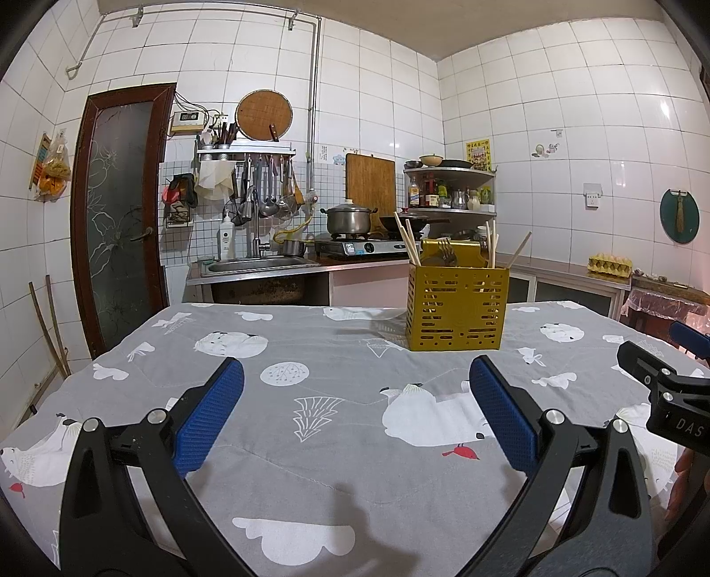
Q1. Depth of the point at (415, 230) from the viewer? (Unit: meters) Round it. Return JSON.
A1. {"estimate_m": 1.67}

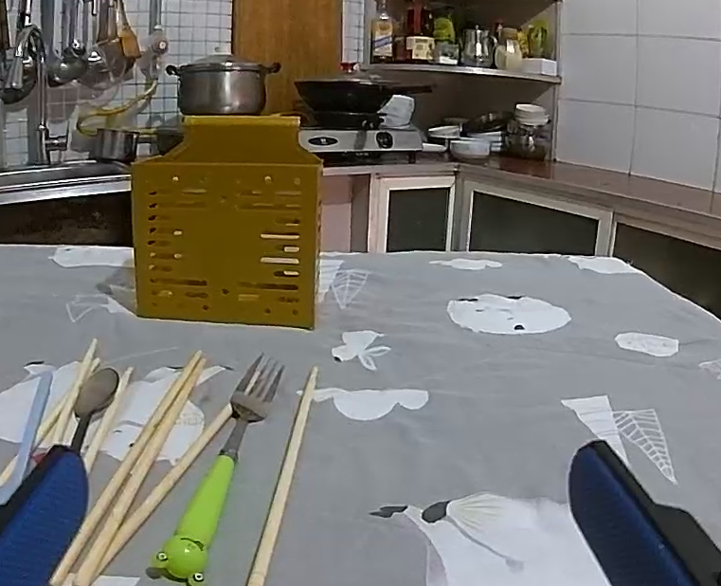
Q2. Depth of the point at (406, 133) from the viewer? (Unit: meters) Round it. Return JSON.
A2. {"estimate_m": 1.69}

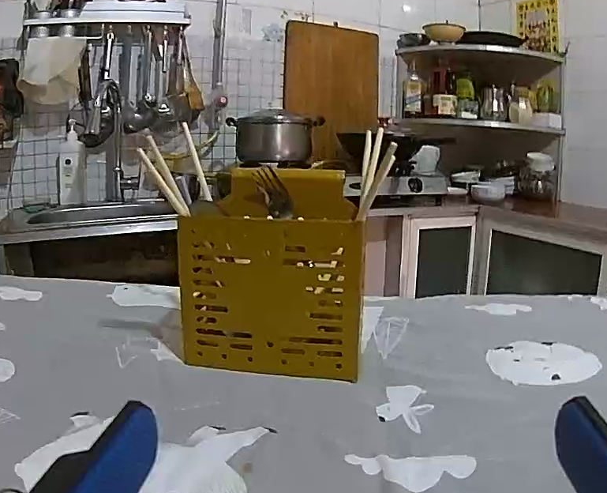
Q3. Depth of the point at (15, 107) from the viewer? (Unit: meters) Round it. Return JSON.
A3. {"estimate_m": 1.34}

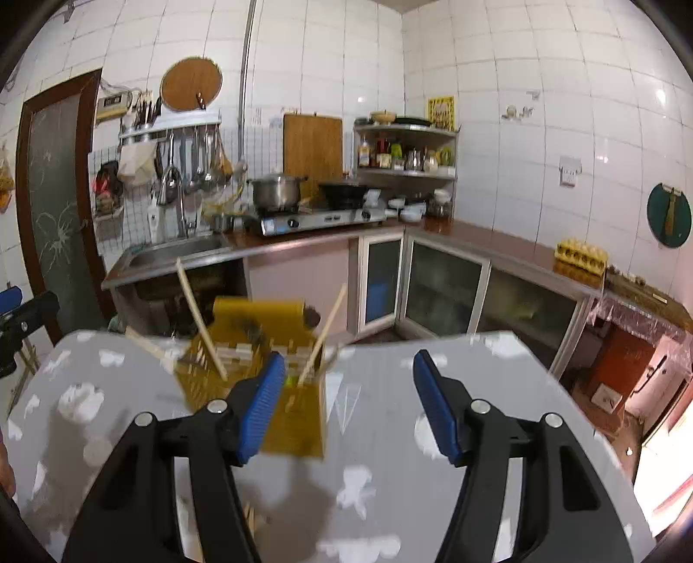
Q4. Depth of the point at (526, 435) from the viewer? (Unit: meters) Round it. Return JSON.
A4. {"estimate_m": 0.06}

